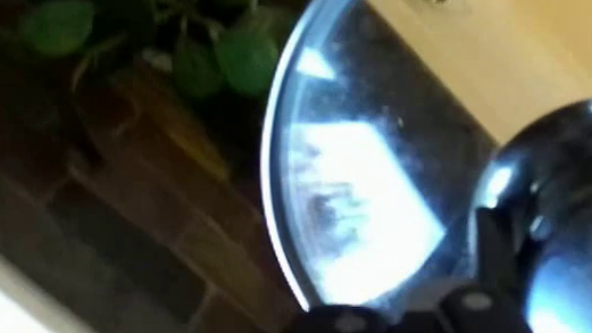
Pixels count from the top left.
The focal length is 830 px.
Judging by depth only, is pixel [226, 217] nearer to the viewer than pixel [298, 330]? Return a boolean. False
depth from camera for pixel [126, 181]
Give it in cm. 51.4 centimeters
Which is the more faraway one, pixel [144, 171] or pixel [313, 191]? Pixel [144, 171]
